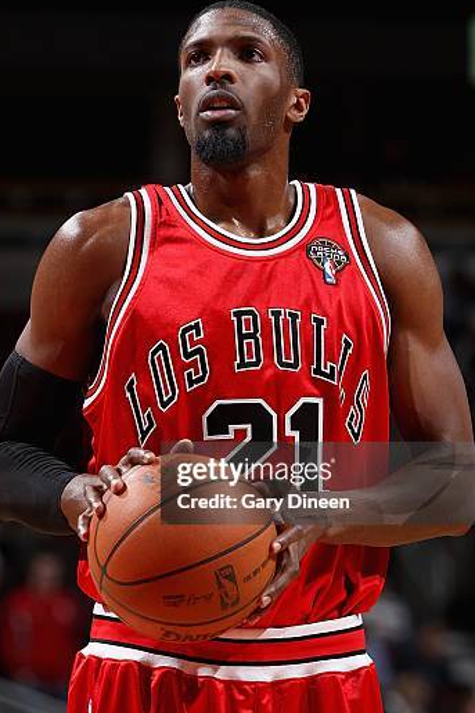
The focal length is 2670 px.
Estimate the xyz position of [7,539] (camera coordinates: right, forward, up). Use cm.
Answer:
(-186, 2153, -148)

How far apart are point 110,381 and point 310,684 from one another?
81 cm

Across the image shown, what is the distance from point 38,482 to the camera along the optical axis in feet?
19.1

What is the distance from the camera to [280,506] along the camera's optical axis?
527 centimetres

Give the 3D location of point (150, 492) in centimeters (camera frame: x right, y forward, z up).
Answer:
(-17, 505, -26)

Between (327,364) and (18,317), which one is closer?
(327,364)

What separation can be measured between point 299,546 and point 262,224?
1.31 m

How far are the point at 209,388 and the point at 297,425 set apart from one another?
0.21 m

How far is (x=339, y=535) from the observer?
18.2ft

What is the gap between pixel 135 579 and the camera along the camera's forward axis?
5.07 metres

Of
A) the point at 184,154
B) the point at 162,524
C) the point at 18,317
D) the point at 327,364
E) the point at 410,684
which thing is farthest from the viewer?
the point at 184,154

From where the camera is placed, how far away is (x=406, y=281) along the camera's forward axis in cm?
621

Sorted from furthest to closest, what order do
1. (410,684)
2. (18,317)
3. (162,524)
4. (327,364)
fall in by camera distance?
(18,317)
(410,684)
(327,364)
(162,524)

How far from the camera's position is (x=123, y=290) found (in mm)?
5994

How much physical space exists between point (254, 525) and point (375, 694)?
3.58ft

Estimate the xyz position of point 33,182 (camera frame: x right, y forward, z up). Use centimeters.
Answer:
(-251, 3288, 215)

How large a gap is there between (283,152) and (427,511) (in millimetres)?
1078

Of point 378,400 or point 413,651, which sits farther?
point 413,651

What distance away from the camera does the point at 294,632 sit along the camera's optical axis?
589cm

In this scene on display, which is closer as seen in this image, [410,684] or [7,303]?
[410,684]

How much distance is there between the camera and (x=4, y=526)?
72.6 ft

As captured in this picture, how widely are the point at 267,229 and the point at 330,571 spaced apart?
2.97 feet

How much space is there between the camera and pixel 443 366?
6206 millimetres
